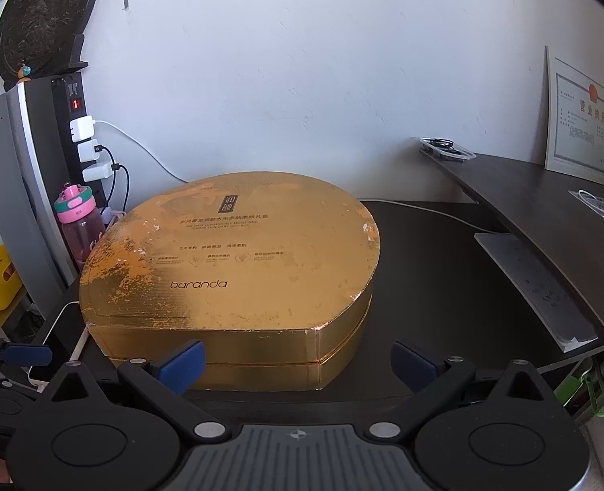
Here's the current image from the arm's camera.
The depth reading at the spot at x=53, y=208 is 43 centimetres.
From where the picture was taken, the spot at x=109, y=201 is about 61 centimetres away.
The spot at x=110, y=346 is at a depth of 24 centimetres.
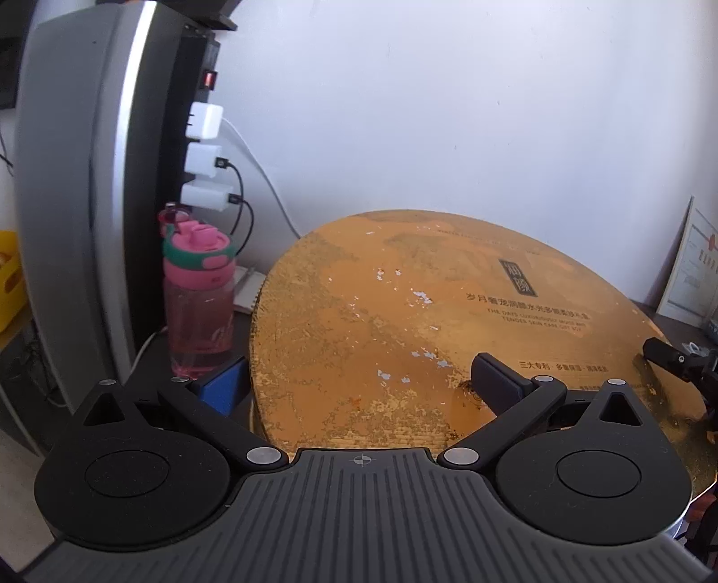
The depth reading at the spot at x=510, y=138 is 46 centimetres.
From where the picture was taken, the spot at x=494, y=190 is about 49 centimetres away.
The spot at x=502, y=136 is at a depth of 46 centimetres.
